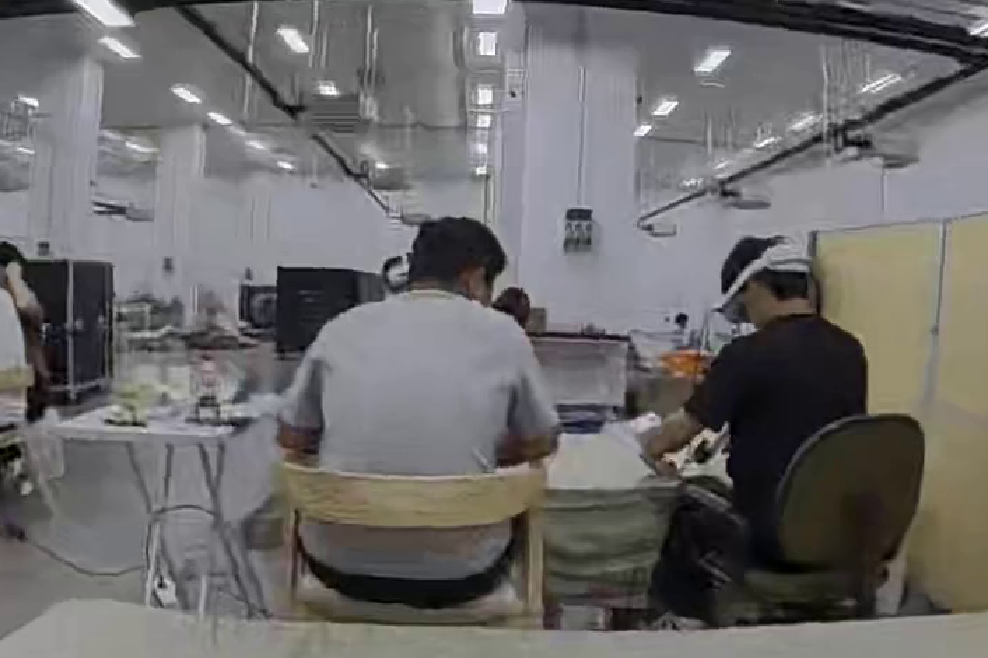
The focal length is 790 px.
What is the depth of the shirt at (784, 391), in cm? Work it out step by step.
Physical span: about 44.8 cm
Edges: (728, 470), (833, 325)
Span in the image = sqrt((833 - 728)^2 + (470 - 325)^2) = 179 px
Depth = focal length * physical span / span in the image = 790 * 44.8 / 179 = 197.7 cm
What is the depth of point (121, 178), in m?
7.604
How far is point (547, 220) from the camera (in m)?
6.840
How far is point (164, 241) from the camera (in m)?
7.524
